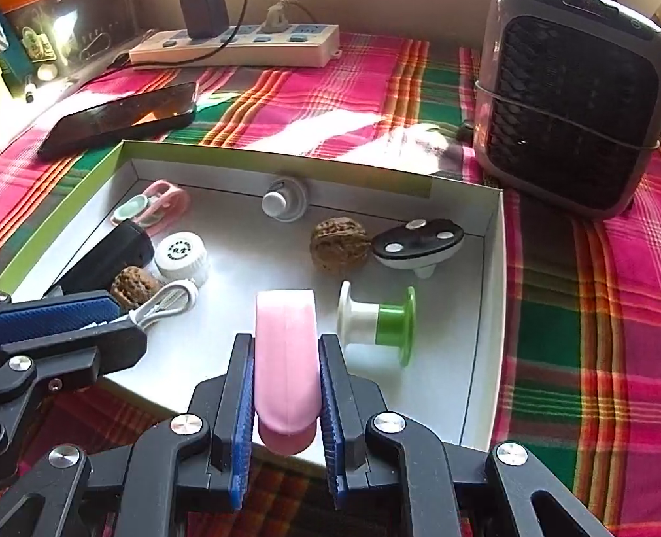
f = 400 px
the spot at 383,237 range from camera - 20 cm
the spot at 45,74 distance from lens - 45 cm
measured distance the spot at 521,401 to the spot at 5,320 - 21 cm
